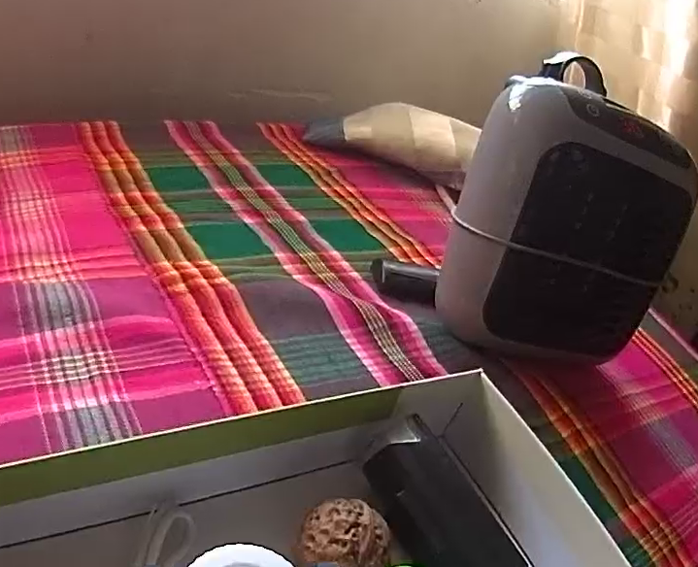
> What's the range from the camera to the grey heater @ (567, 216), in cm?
24.6 cm
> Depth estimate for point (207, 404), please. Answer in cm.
20.7 cm
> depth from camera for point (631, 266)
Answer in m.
0.264 m
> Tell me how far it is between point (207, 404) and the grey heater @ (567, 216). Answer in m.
0.168 m
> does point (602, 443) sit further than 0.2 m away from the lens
yep
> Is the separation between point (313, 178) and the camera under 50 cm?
yep
